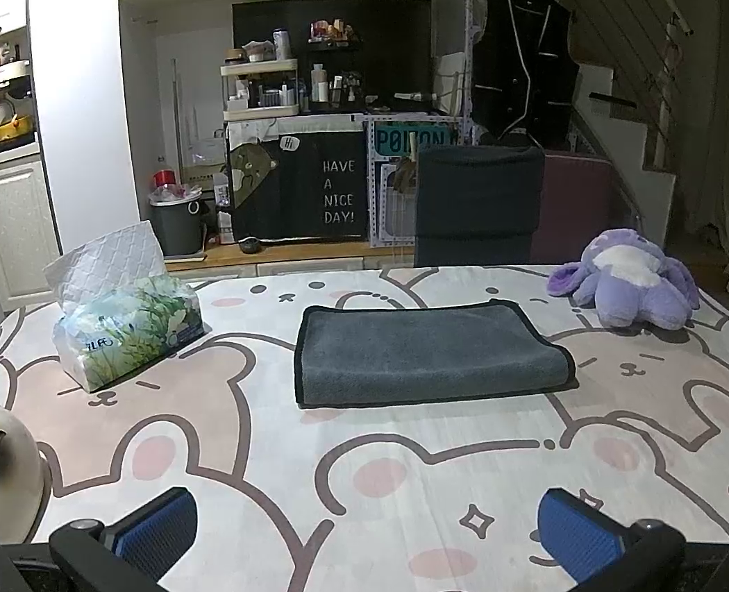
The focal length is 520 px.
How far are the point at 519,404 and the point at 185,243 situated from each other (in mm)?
2054

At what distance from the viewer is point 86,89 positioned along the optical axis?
1848mm

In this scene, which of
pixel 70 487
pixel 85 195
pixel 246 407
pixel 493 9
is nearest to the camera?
pixel 70 487

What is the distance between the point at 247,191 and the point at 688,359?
1.993 metres

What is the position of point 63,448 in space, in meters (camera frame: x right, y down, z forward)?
(-0.303, 0.143, 0.441)

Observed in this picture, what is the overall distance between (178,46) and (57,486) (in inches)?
94.54

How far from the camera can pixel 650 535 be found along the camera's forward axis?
0.270 feet

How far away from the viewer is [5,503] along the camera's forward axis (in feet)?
1.028

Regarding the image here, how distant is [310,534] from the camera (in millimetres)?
360

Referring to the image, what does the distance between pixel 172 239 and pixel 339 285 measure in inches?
68.19

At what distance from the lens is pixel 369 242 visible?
2369 mm

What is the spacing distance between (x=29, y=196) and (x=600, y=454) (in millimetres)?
2451

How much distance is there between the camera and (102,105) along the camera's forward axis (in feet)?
6.195

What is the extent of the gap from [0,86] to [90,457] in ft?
7.484

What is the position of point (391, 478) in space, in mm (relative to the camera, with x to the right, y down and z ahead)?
(23, 152, 416)

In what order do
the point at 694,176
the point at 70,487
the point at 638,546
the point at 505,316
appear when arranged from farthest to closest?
the point at 694,176, the point at 505,316, the point at 70,487, the point at 638,546

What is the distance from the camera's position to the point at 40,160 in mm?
1954

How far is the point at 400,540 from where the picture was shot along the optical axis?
0.354 meters

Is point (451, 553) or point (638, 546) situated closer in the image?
point (638, 546)

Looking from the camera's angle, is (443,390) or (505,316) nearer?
(443,390)

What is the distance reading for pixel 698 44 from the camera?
2357 millimetres

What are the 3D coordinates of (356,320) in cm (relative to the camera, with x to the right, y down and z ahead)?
(-1.0, 3.0, 64.9)

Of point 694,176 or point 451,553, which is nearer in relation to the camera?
point 451,553
